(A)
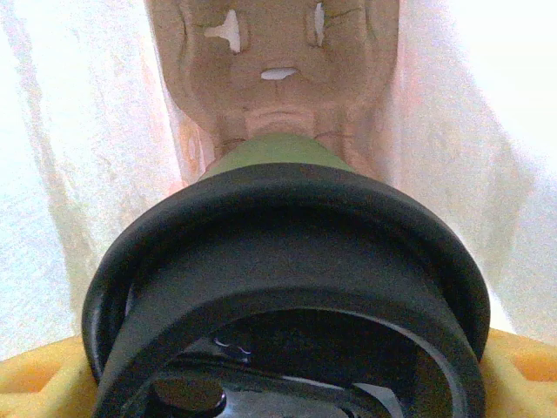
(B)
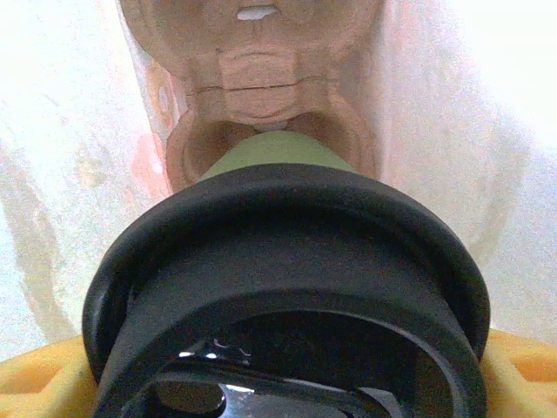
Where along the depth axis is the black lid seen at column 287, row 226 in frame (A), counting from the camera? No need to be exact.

6 centimetres

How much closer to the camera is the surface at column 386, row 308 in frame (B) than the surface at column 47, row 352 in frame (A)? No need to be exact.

2 centimetres

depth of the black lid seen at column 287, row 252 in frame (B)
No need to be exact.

5 centimetres

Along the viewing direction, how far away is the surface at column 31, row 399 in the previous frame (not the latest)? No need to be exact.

6 centimetres

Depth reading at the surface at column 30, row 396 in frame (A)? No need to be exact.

6 centimetres

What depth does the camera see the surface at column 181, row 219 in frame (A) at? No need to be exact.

6 centimetres

